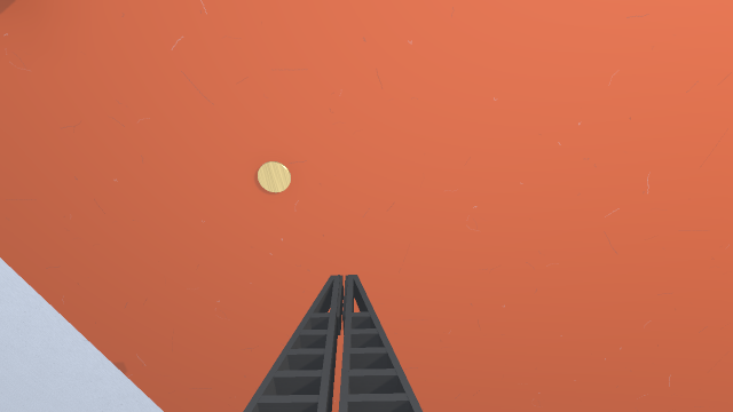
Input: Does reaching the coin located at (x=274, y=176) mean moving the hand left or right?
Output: Left
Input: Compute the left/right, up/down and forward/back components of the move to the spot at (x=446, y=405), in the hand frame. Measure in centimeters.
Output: Right by 8.6 centimeters / down by 23.9 centimeters / forward by 11.4 centimeters
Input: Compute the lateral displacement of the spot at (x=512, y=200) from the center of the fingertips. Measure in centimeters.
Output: Right by 11.2 centimeters
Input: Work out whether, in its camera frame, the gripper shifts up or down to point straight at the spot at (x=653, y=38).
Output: Up
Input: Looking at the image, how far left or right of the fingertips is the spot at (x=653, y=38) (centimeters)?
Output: Right by 17.4 centimeters
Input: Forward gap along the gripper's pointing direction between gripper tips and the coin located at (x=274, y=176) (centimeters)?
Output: 11.3 centimeters
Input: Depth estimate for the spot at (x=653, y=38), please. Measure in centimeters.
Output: 21.3 centimeters
